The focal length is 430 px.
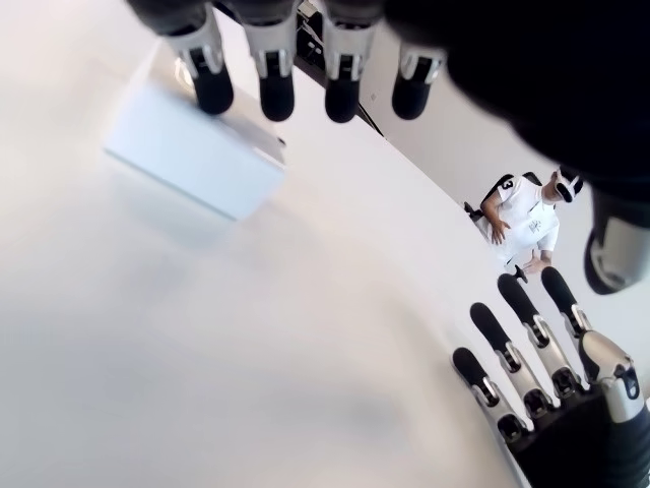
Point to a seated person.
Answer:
[528,219]

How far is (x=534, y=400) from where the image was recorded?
0.187 m

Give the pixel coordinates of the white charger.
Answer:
[193,154]
